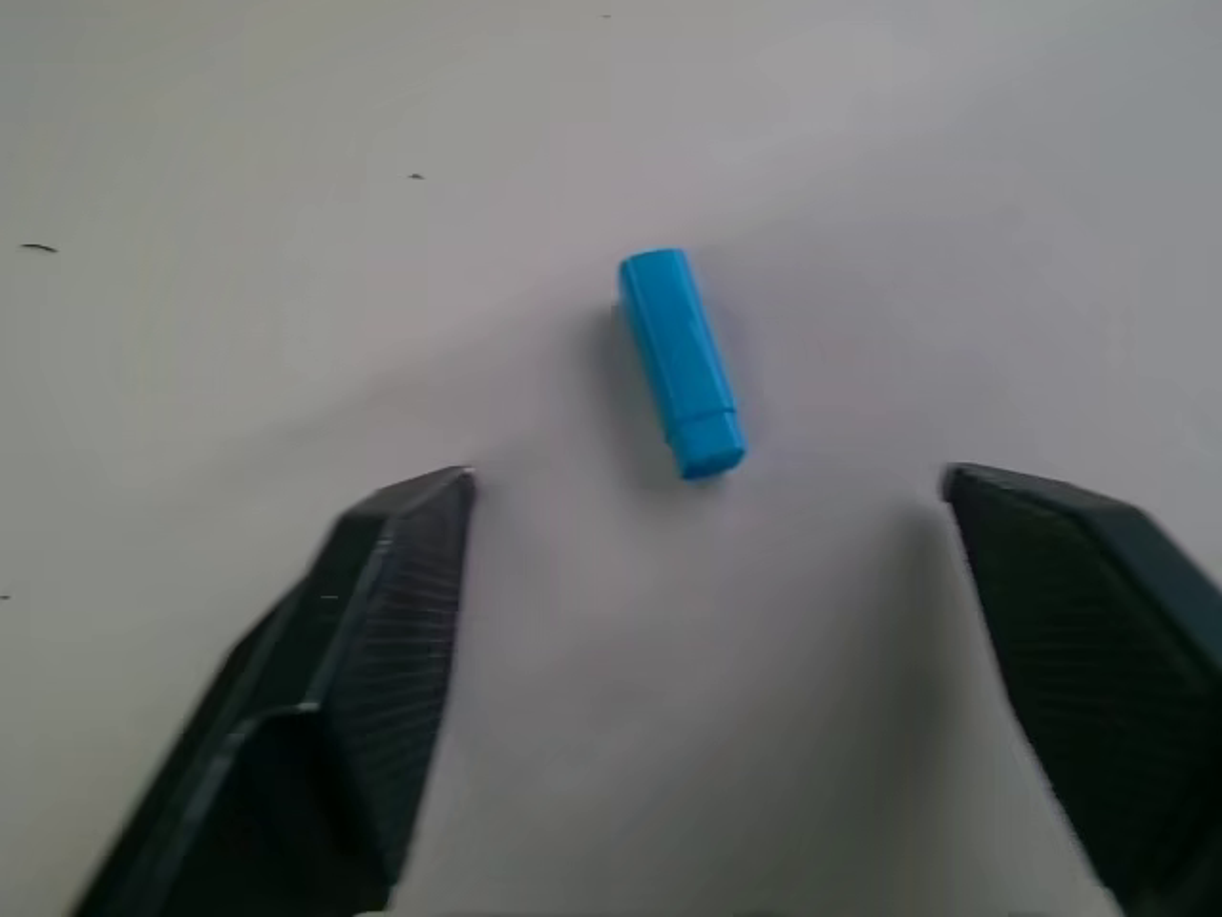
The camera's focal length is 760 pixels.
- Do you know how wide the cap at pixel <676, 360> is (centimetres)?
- Roughly 1 centimetre.
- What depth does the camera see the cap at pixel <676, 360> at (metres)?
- Roughly 0.11 metres.
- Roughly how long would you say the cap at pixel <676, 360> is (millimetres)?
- Roughly 35 millimetres.
